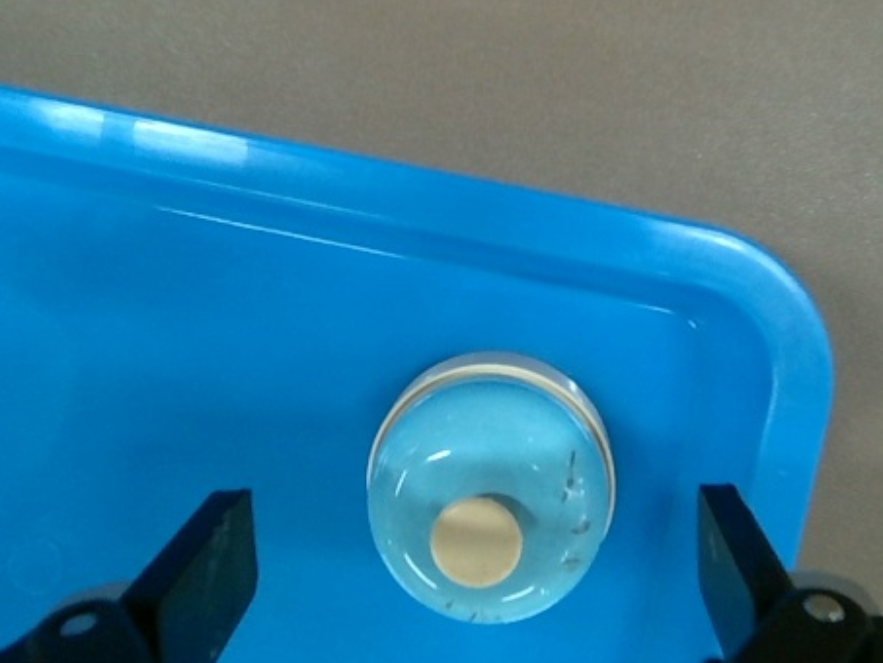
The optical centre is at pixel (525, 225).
(1) In cm, what are the coordinates of the pale blue bell in a camera-aligned frame (x forward, y left, z up) whose origin is the gripper's fingertip point?
Solution: (0.2, -0.4, 0.3)
